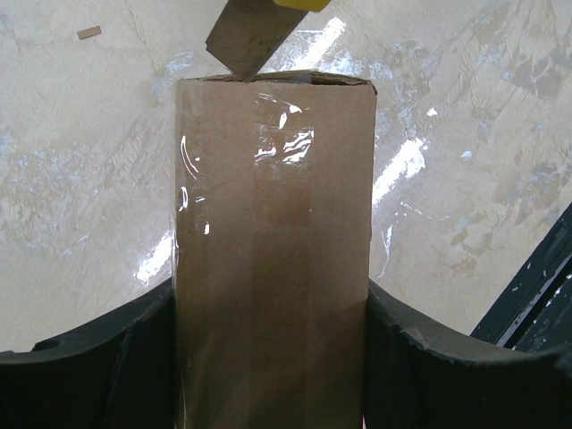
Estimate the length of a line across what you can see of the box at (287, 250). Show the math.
Actual size ≈ 5.9 cm
Edge pixels: (177, 249), (368, 251)
Size in pixels = sqrt((368 - 177)^2 + (251 - 249)^2) = 191 px
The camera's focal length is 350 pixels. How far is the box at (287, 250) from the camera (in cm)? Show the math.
Distance from the camera = focal length * actual size / size in pixels = 350 * 5.9 / 191 = 10.8 cm
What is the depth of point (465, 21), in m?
0.294
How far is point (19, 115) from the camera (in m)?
0.268
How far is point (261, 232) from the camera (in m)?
0.105
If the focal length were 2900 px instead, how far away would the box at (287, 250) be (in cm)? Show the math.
Distance from the camera = focal length * actual size / size in pixels = 2900 * 5.9 / 191 = 89.6 cm
